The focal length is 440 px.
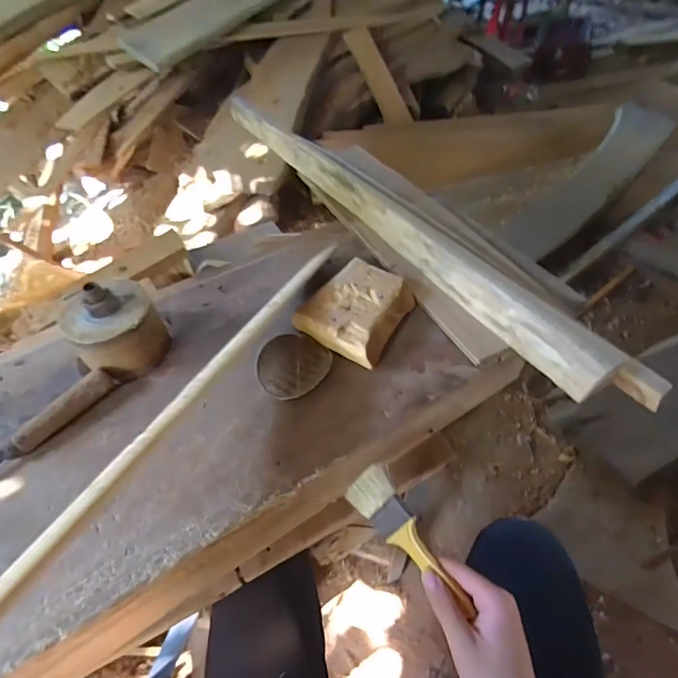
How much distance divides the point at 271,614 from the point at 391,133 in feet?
7.283

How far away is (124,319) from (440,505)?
0.933 m

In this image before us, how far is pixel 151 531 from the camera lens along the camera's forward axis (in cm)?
41.9

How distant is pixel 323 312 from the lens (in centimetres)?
53.3

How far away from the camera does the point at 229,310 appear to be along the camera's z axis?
60.2 cm

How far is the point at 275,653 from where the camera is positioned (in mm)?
479

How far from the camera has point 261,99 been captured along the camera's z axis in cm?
190.1

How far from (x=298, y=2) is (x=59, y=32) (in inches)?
43.41

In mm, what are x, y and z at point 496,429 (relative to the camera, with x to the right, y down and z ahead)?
(466, 267, 1301)

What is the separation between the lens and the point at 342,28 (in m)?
2.183

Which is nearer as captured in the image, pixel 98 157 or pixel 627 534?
pixel 627 534

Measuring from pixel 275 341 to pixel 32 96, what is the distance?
194.9cm

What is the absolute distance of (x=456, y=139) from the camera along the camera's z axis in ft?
7.478

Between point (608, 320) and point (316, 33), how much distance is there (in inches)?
75.14

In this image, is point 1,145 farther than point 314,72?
No

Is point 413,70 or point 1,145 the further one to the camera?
point 413,70

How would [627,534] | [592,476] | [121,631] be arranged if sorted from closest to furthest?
[121,631] < [627,534] < [592,476]

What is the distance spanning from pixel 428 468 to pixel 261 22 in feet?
7.954

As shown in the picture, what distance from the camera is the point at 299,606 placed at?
0.516 m

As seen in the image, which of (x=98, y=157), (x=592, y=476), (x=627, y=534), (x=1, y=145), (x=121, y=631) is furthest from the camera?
(x=98, y=157)

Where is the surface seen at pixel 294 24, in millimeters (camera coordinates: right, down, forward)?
(-220, -1556, 2179)

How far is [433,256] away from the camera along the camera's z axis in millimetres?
581

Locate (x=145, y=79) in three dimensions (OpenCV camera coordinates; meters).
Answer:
(-0.874, -1.171, 1.983)
